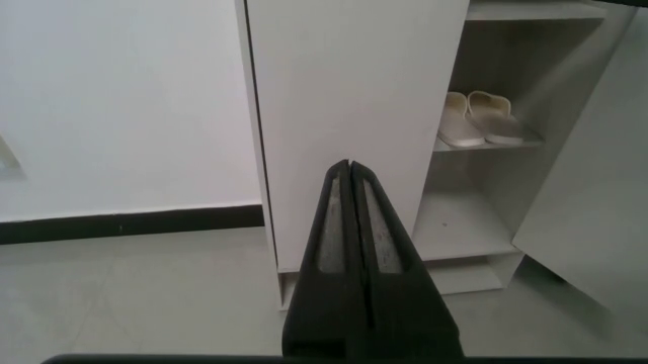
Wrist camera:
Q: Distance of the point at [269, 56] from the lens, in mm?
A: 346 millimeters
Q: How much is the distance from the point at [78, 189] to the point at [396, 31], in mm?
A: 755 millimeters
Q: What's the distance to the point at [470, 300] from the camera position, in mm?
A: 707 millimeters
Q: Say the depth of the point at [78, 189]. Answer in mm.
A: 738 millimeters
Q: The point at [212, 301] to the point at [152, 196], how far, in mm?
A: 283 millimeters
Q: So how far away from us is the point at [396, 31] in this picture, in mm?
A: 352 millimeters
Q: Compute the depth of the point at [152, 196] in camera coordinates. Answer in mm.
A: 769 millimeters
